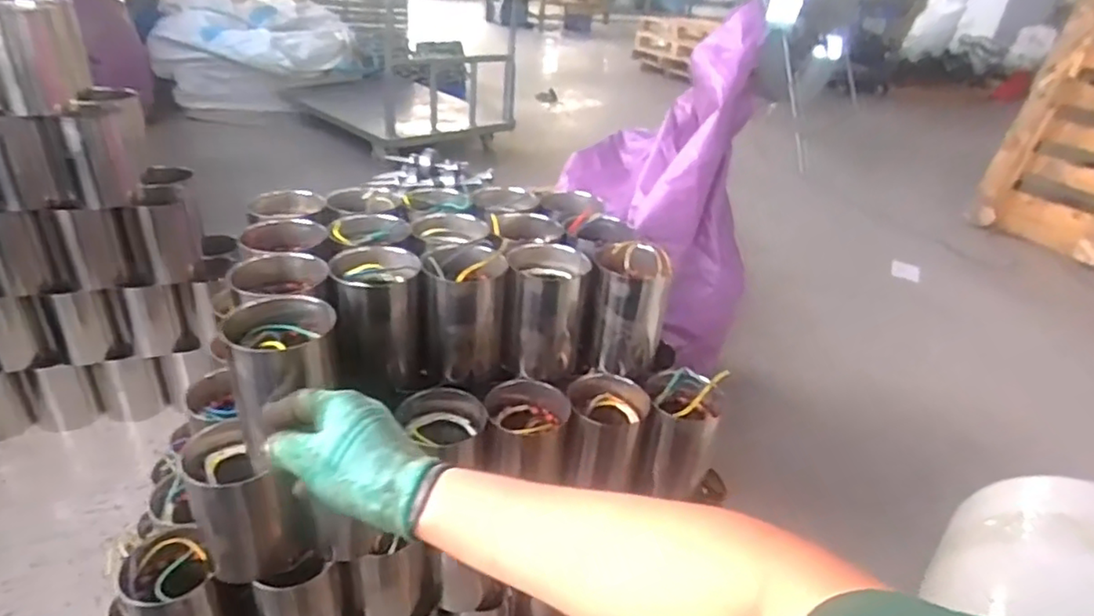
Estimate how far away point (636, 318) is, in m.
0.706
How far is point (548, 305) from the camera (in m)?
0.684
